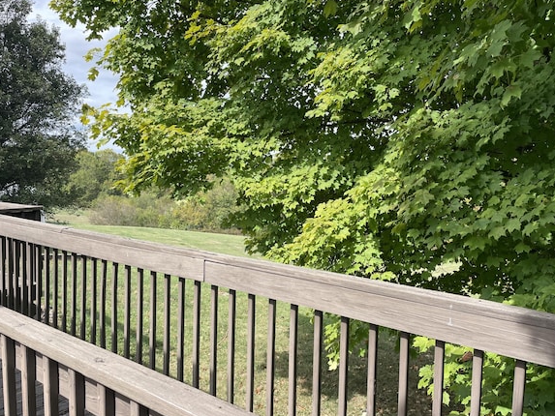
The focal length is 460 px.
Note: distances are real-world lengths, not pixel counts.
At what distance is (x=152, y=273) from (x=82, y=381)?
45.7 inches

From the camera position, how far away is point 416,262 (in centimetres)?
361

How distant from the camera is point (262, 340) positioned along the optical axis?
662 centimetres

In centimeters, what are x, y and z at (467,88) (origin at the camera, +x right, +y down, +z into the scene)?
(149, -94, 360)

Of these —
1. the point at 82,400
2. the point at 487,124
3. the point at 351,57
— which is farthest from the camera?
the point at 351,57

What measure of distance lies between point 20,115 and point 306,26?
15.5m

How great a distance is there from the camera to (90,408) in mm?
1313

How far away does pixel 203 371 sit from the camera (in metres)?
5.47

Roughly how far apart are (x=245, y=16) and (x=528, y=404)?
12.5 feet

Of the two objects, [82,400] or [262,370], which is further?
[262,370]

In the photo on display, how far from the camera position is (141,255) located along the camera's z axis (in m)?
2.24

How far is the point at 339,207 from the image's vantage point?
356cm

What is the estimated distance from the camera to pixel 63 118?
16909mm

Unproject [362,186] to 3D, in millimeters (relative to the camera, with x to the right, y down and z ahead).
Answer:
(649, -166, 3487)

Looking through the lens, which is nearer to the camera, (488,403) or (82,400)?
(82,400)

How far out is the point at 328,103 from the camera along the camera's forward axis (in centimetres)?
358

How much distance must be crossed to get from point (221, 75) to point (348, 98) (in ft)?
4.90

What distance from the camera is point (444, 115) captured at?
10.7 feet

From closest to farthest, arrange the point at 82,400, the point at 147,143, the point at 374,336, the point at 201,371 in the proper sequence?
1. the point at 82,400
2. the point at 374,336
3. the point at 147,143
4. the point at 201,371

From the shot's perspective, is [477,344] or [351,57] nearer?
[477,344]

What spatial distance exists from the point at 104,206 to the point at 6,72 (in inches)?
422

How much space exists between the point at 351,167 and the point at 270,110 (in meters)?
1.03

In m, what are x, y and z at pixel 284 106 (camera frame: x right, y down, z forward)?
(0.07, -0.99, 4.47)
